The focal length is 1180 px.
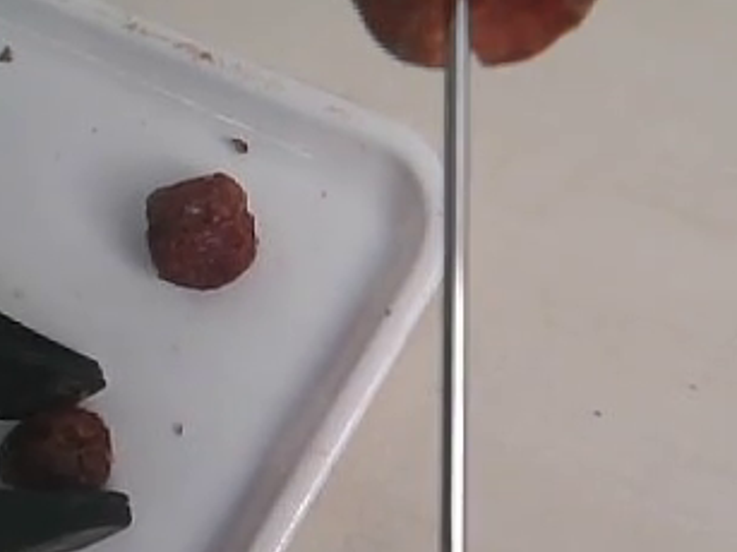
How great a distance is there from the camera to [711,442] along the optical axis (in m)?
0.241

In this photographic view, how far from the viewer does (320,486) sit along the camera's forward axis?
25.7 cm

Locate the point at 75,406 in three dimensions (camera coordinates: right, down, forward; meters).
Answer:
(-0.067, 0.030, 0.276)

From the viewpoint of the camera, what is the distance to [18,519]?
228 millimetres

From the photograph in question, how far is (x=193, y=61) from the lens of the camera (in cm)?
31.1

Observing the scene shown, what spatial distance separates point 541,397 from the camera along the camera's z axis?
256mm

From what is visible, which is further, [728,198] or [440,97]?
[440,97]

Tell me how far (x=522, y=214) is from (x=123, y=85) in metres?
0.117

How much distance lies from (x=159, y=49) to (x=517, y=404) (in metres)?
0.136

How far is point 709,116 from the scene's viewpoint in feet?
0.890

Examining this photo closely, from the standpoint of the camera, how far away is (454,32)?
11.2cm

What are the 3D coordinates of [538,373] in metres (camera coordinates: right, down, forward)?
(0.038, 0.021, 0.258)

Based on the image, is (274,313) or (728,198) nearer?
(728,198)

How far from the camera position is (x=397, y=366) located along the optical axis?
0.268m

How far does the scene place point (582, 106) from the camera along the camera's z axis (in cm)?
28.2

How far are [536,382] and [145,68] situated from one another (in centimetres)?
13.8

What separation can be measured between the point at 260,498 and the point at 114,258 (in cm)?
7.7

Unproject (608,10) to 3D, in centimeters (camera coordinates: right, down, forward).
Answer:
(5.9, -6.5, 29.1)

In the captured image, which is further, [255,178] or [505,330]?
[255,178]

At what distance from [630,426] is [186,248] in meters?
0.107
